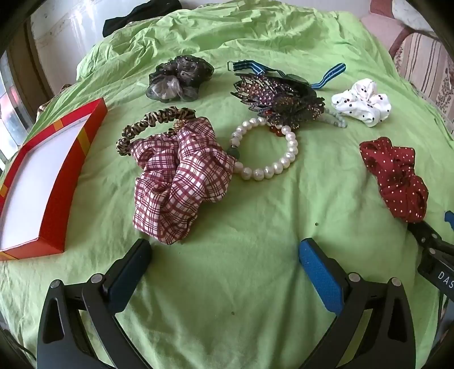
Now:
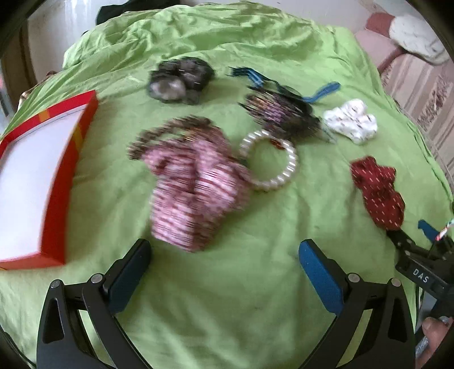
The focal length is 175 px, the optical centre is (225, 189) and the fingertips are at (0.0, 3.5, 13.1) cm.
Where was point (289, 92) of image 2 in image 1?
[294, 80]
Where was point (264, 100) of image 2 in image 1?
[252, 85]
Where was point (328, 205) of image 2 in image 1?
[333, 196]
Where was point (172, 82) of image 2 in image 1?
[169, 82]
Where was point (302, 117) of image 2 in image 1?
[299, 98]
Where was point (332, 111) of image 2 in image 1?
[339, 94]
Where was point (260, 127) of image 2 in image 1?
[256, 115]
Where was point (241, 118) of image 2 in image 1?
[237, 108]
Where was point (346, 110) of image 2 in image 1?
[354, 91]
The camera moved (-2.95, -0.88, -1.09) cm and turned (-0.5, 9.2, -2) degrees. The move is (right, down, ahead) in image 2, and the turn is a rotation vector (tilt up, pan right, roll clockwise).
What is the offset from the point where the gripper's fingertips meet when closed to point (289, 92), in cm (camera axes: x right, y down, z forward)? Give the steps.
Same point in image 1: (294, 80)
Lens distortion: too large to triangulate
Depth: about 25.4 cm
Right of the camera: about 11.1 cm
Down from the camera: about -16.8 cm
From the fingertips = (right, down, depth) - fingertips = (11.1, -16.8, 25.4) - (0.0, 3.5, 13.1) = (11.1, -20.3, 12.3) cm
Between the fingers? no
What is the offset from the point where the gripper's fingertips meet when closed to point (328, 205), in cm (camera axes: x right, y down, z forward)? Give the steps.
Same point in image 1: (333, 196)
Lens distortion: large, but it mostly cancels out here
Without the rotation = (333, 196) rotated by (0.5, -9.2, 2) degrees = (297, 197)
Disparity in x = 297 - 328 = -31 px
Pixels from centre = 297 - 225 = 72 px
Depth = (focal length * move right - pixels from centre * move ahead) / disparity = (175 * (-2.95) - 72 * (-1.09)) / (-31) = (-516.25 - (-78.48)) / (-31) = -437.77 / (-31) = 14.1 cm
Right of the camera: about 9.5 cm
Down from the camera: about 1.5 cm
From the fingertips = (right, down, depth) - fingertips = (9.5, 1.5, 14.1) - (0.0, 3.5, 13.1) = (9.5, -2.0, 1.0) cm
Between the fingers? no
